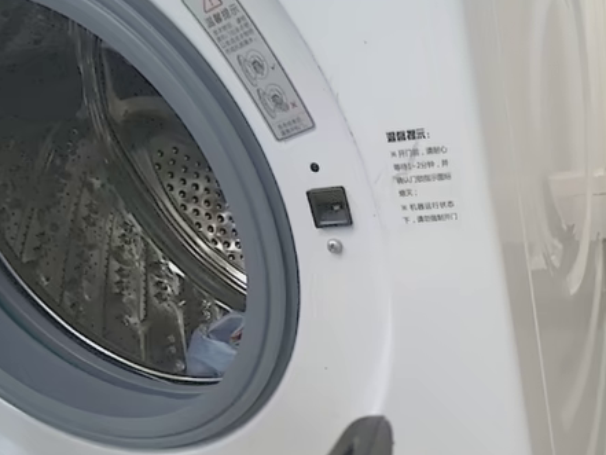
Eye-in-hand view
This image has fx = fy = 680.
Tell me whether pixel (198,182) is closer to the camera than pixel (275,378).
No.
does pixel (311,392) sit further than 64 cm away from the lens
No.
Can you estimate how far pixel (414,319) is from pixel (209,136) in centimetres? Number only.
14.6
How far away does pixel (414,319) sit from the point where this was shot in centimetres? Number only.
36.6
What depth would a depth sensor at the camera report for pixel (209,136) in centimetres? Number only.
39.8
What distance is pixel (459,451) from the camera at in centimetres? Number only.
38.6
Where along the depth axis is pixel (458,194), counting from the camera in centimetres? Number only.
32.9
